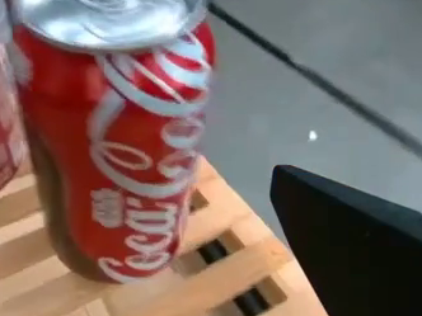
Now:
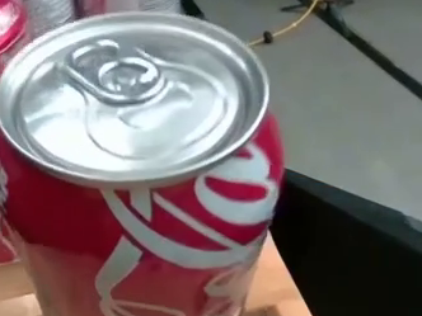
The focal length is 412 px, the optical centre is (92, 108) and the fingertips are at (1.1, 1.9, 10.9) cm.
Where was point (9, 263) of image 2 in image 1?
out of view
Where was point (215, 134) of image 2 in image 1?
[169, 24]
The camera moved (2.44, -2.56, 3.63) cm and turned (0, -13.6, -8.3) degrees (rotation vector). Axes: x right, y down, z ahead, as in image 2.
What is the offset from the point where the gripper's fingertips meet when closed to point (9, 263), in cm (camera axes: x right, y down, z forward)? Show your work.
Match in image 1: out of view, so can't triangulate
Depth ≈ 18.8 cm
Right of the camera = (x − centre x) × depth / focal length = (9 − 92) × 18.8 / 412 = -3.8 cm
Down from the camera = (y − centre y) × depth / focal length = (263 − 108) × 18.8 / 412 = 7.1 cm
From the fingertips = (right, down, depth) − fingertips = (-3.8, 7.1, 18.8) − (1.1, 1.9, 10.9) = (-4.9, 5.2, 7.9) cm
Between the fingers? no
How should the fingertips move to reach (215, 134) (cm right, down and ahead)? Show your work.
Match in image 1: (169, 24)
Lens distortion: small
With the camera's turn undone = (169, 24) rotated by (0, 13.6, 8.3) degrees = (289, 38)
Disparity in y = 38 − 134 = -96 px
Pixels from centre = 38 − 108 = -70 px
Depth = (focal length × move down − pixels from centre × move ahead) / disparity = (412 × (-2.56) − (-70) × 3.63) / (-96) = (-1054.72 − (-254.1)) / (-96) = -800.62 / (-96) = 8.3 cm
Right of the camera = (x − centre x) × depth / focal length = (215 − 92) × 8.3 / 412 = 2.5 cm
Down from the camera = (y − centre y) × depth / focal length = (134 − 108) × 8.3 / 412 = 0.5 cm
From the fingertips = (right, down, depth) − fingertips = (2.5, 0.5, 8.3) − (1.1, 1.9, 10.9) = (1.4, -1.4, -2.6) cm
Between the fingers? no
